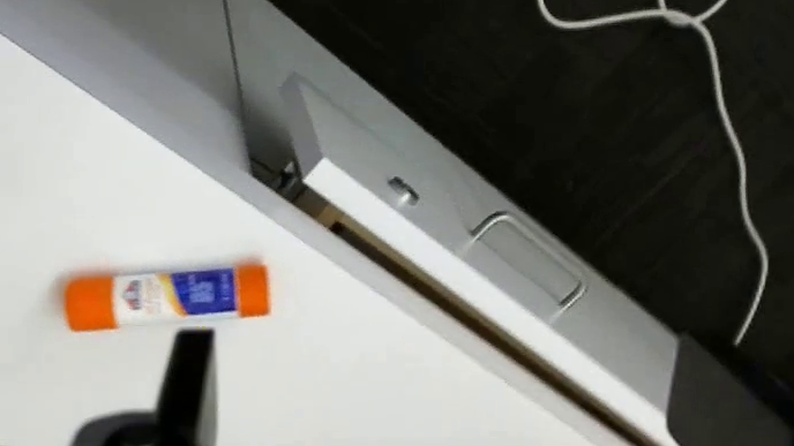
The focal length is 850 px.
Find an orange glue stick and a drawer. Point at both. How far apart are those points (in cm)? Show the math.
Orange glue stick: pixel (166, 296), depth ≈ 43.9 cm
Drawer: pixel (495, 277), depth ≈ 57.1 cm
Gap across the image ≈ 20.4 cm
Depth gap = 57.1 − 43.9 = 13.2 cm
Total distance = √(gap across the image² + depth gap²) = √(20.4² + 13.2²) = 24.3 cm
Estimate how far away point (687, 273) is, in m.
1.673
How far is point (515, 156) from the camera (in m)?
1.498
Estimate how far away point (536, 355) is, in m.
0.579
